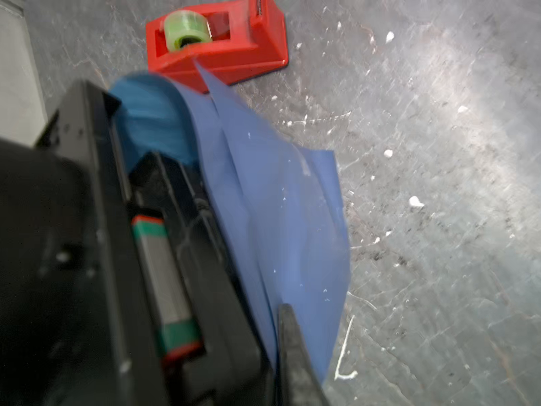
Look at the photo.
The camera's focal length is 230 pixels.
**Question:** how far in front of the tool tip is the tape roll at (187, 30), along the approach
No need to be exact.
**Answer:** about 21 centimetres

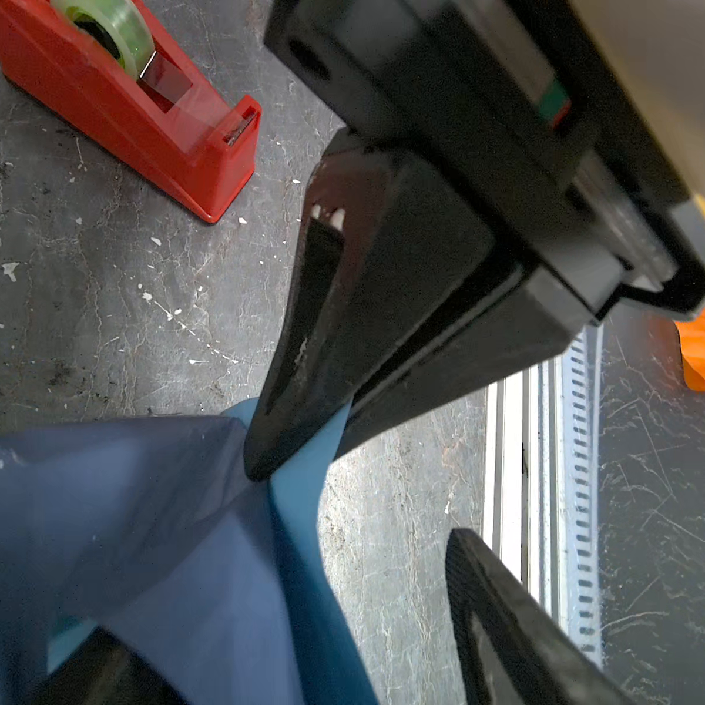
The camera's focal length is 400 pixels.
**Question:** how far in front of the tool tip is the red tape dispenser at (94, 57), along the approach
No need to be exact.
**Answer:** about 19 centimetres

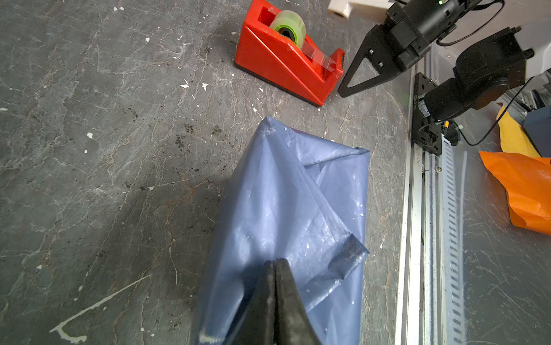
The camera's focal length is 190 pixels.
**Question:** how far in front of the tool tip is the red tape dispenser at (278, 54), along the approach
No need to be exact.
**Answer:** about 23 centimetres

